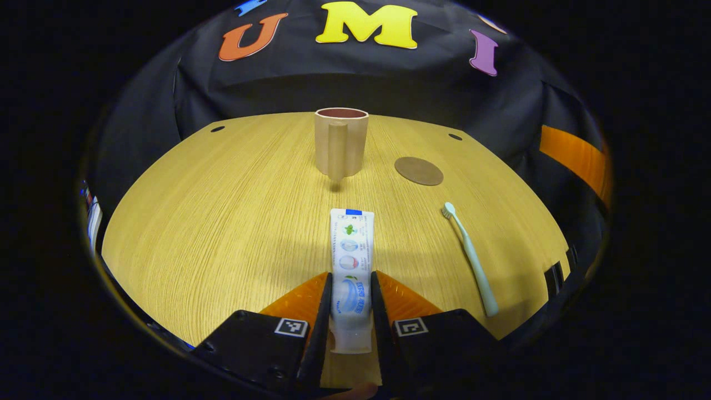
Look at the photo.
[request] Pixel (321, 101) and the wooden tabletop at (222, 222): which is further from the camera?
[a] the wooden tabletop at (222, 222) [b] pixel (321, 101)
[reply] b
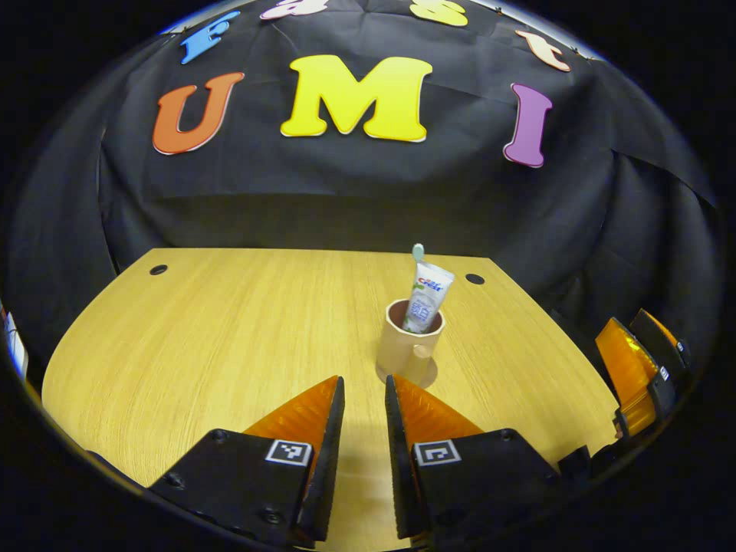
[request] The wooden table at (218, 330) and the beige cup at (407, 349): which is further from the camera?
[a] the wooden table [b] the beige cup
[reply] a
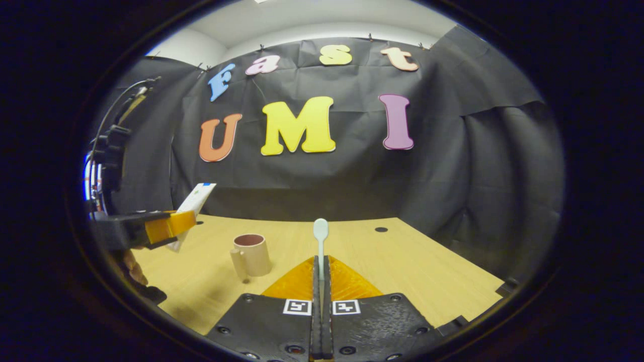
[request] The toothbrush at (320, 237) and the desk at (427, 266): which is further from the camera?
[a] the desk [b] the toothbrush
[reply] a
